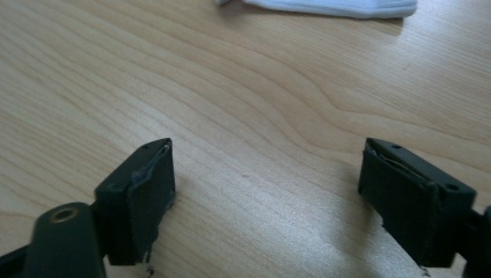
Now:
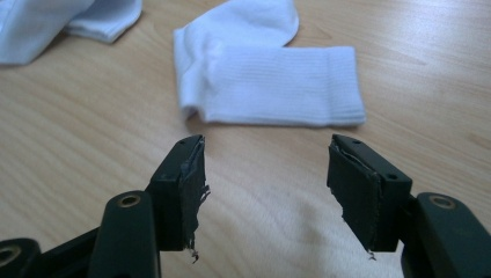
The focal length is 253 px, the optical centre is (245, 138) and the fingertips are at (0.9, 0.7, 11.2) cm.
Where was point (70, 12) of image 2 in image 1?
out of view
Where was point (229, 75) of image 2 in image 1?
out of view
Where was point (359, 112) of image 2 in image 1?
[410, 0]
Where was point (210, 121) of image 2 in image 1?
[248, 3]
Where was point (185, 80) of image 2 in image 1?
out of view
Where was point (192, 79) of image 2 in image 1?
out of view
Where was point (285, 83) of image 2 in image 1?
out of view
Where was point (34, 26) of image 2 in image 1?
out of view
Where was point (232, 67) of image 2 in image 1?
out of view
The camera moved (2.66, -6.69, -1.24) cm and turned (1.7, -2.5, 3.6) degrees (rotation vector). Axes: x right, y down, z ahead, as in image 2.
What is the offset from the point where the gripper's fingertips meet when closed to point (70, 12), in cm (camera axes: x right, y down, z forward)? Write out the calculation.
Match in image 1: out of view, so can't triangulate
Depth ≈ 22.2 cm
Right of the camera ≈ -15.6 cm
Down from the camera ≈ -11.3 cm
Offset = (right, down, depth) - fingertips = (-15.6, -11.3, 22.2) - (0.9, 0.7, 11.2) = (-16.5, -12.0, 11.0) cm
Between the fingers? no
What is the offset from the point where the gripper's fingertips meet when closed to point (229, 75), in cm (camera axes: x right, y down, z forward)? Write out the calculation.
Match in image 1: out of view, so can't triangulate
Depth ≈ 18.7 cm
Right of the camera = (x - centre x) · depth / focal length = (229 - 245) · 18.7 / 253 = -1.2 cm
Down from the camera = (y - centre y) · depth / focal length = (75 - 138) · 18.7 / 253 = -4.7 cm
Offset = (right, down, depth) - fingertips = (-1.2, -4.7, 18.7) - (0.9, 0.7, 11.2) = (-2.1, -5.4, 7.5) cm
Between the fingers? no
